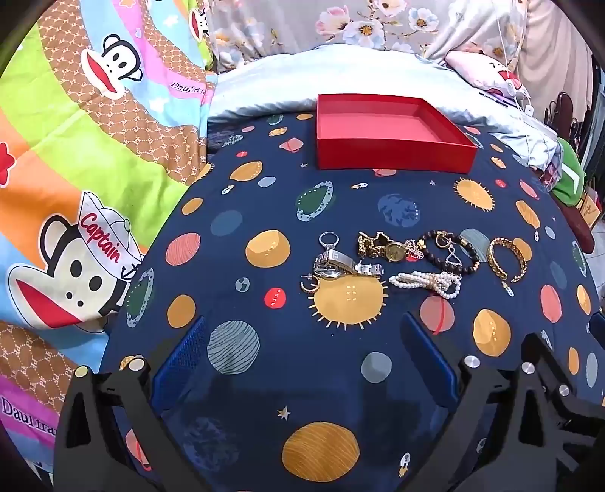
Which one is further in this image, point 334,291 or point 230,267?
point 230,267

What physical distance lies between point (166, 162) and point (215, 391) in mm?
398

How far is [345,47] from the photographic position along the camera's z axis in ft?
2.784

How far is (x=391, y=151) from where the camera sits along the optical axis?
0.276 m

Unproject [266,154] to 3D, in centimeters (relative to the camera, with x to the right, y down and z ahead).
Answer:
(-6.0, -15.0, 36.0)

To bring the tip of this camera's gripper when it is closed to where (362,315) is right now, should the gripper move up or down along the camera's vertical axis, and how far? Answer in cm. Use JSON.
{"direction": "down", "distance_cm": 2.3}

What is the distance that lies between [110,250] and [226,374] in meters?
0.256

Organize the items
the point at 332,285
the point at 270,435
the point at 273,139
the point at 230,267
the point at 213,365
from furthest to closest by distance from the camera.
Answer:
the point at 273,139
the point at 230,267
the point at 332,285
the point at 213,365
the point at 270,435

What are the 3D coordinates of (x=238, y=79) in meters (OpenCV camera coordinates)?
(-0.237, -0.616, 0.679)

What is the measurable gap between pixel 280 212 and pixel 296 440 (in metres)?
0.229

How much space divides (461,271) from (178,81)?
2.585ft

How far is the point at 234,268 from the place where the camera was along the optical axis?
225 mm

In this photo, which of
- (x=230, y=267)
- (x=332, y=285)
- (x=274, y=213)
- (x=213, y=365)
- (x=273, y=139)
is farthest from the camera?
(x=273, y=139)

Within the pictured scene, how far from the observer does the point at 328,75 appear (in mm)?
583

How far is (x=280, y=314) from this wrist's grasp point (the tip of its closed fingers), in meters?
0.067

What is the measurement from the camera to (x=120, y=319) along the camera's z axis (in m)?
0.194

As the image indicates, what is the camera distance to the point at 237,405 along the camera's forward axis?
0.143 meters

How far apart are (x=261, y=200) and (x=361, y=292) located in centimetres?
16.7

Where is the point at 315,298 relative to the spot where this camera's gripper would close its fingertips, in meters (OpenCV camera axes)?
(0.011, 0.011, 0.067)

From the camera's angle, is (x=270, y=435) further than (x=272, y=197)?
No

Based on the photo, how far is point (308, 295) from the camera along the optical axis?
200 mm

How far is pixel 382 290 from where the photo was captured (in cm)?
19.4

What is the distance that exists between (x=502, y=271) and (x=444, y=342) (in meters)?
0.179

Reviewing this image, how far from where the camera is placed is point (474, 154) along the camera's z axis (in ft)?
0.836

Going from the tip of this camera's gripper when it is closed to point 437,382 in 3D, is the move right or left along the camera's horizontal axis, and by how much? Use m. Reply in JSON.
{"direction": "right", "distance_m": 0.052}

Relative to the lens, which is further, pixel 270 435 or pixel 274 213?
pixel 274 213

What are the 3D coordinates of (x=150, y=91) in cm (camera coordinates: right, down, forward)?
(-38.5, -39.2, 39.7)
